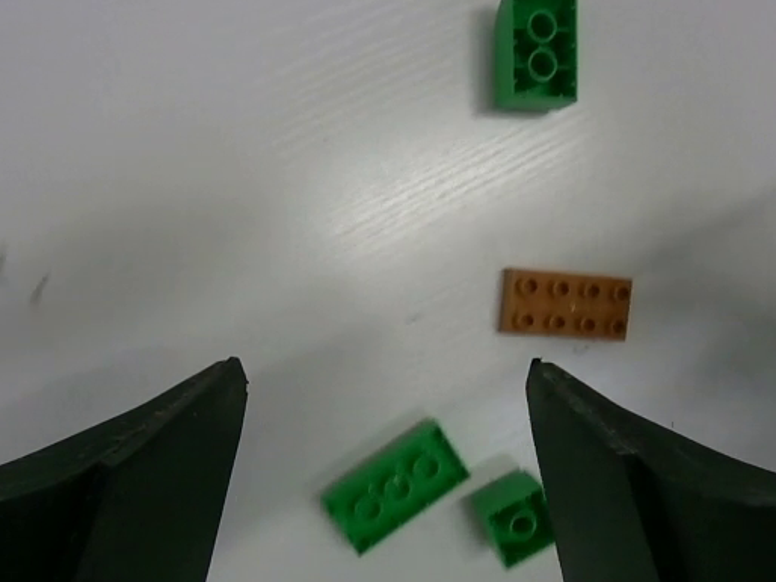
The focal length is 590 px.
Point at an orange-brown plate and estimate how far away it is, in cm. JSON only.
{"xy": [565, 303], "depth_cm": 27.9}
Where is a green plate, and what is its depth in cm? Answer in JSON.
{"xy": [394, 486], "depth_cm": 27.2}
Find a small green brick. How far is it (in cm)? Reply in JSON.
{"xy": [512, 517], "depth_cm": 27.0}
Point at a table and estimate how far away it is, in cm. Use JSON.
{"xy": [384, 372], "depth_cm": 27.2}
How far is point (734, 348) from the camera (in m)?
0.32
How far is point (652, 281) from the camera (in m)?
0.30
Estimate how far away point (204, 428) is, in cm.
12.2
